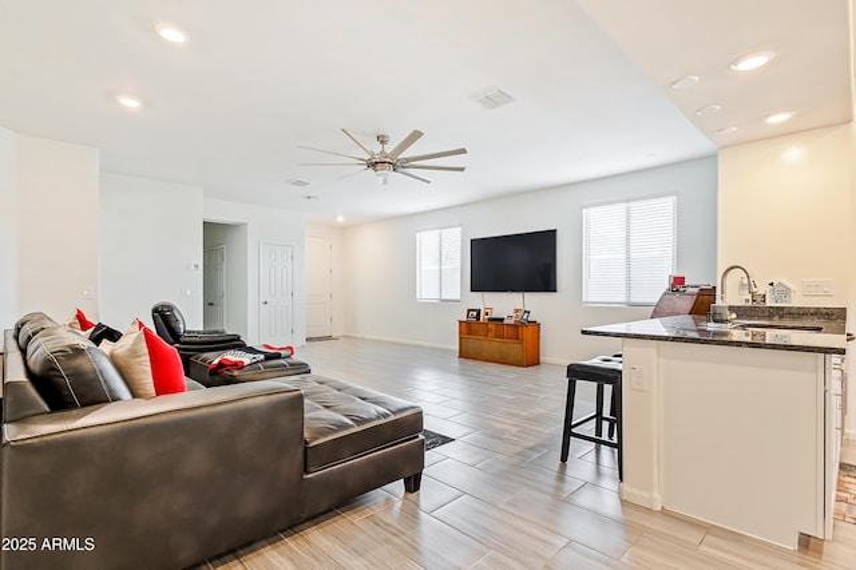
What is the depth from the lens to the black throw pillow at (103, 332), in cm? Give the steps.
Edge pixels: (91, 330), (116, 342)
Real span across the view ≈ 21.5 cm
Apparent span = √((116 − 91)² + (342 − 330)²) = 28 px
Focal length ≈ 420 px
Distance from the camera = focal length × real span / apparent span = 420 × 21.5 / 28 = 322.5 cm
